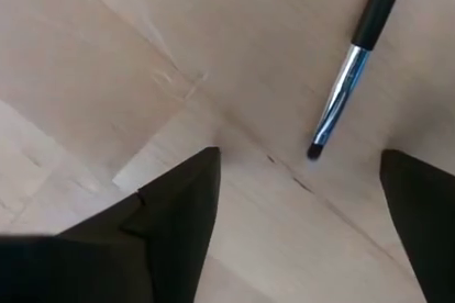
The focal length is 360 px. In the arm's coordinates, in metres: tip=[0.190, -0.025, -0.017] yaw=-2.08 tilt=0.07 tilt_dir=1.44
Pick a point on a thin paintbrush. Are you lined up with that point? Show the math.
Thin paintbrush: at (361, 41)
Spot straight below the gripper: (307, 162)
Offset right in the picture ~ 0.013 m
Offset up in the picture ~ 0.039 m
Picture right, in the arm's axes = (cos(yaw), sin(yaw)) = (cos(-2.08), sin(-2.08)) = (-0.487, -0.873)
Picture up, in the arm's axes = (-sin(yaw), cos(yaw)) = (0.873, -0.487)
Move = offset right * picture right + offset up * picture up = 0.013 * (-0.487, -0.873) + 0.039 * (0.873, -0.487) = (0.028, -0.030) m
Goal = tip + move = (0.190, -0.025) + (0.028, -0.030) = (0.218, -0.055) m
Distance to move = sqrt(0.028**2 + (-0.030)**2) = 0.041 m
Lined up (within 0.02 m)? 0.041 >= 0.02, so no
